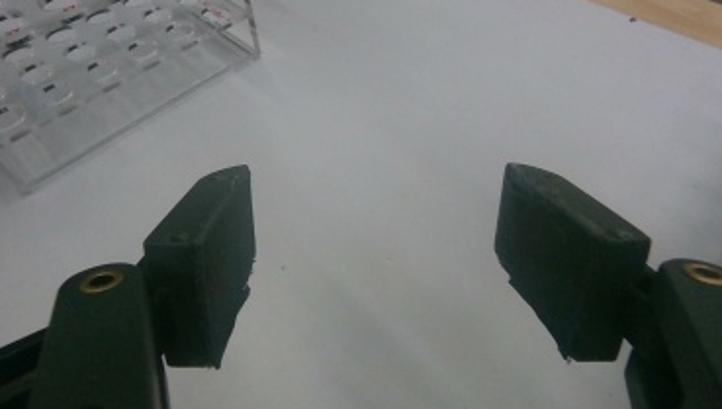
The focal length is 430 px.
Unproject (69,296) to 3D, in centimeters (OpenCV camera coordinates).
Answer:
(-4.5, 1.4, 6.4)

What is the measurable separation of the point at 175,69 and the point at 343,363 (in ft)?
0.63

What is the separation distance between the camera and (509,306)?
173 mm

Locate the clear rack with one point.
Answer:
(79, 73)

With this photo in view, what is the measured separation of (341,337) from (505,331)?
64mm

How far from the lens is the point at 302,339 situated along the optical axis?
0.17 metres

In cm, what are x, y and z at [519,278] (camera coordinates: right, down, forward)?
(3.5, 1.6, 9.5)

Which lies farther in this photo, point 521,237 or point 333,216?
point 333,216

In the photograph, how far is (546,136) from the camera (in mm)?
228

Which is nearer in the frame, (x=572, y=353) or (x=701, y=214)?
(x=572, y=353)

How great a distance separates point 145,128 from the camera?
0.23m

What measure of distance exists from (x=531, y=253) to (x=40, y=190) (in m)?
0.23

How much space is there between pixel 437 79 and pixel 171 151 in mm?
157

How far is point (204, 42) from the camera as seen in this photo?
25.0 centimetres

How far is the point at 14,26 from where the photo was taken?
17.6 centimetres

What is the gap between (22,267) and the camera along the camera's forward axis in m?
0.18

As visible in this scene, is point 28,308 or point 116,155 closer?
point 28,308

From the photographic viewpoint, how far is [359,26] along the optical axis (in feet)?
0.95
